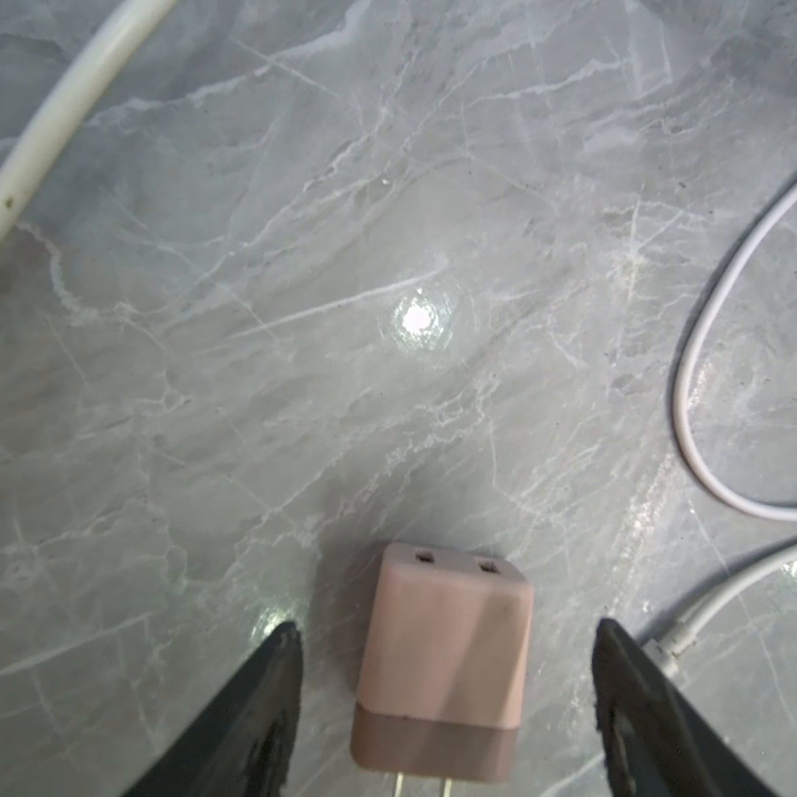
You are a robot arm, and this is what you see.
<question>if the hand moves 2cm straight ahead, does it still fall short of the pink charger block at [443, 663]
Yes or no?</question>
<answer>no</answer>
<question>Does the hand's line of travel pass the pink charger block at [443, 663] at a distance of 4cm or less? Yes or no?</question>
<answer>yes</answer>
